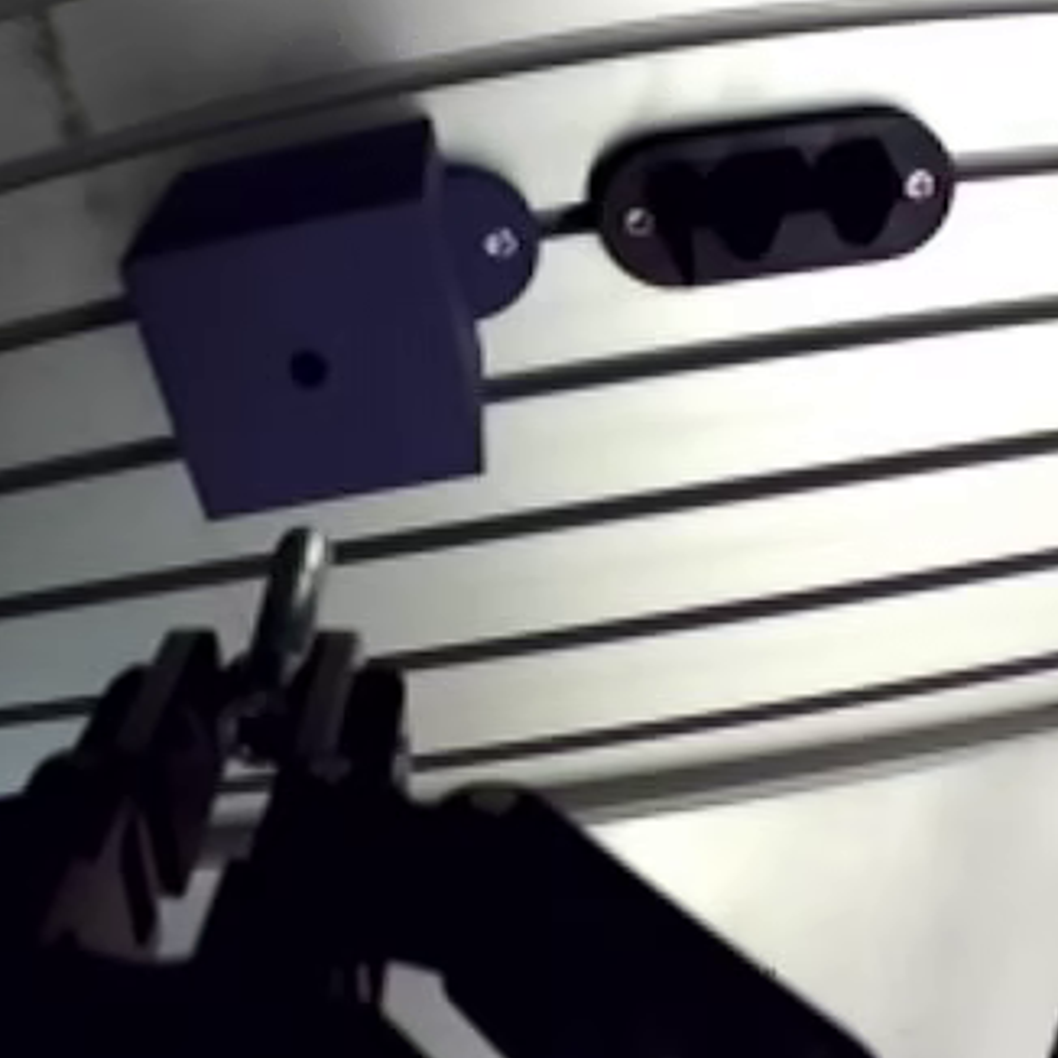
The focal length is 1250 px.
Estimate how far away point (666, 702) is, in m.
0.450
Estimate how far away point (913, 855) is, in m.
0.491
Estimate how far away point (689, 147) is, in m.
0.325
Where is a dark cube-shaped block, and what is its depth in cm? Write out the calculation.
Pixel: (306, 319)
Edge pixels: (149, 356), (458, 294)
Span in the image = sqrt((458 - 149)^2 + (356 - 294)^2) = 315 px
True span: about 7.6 cm
Distance from the camera = focal length * true span / span in the image = 1250 * 7.6 / 315 = 30.2 cm
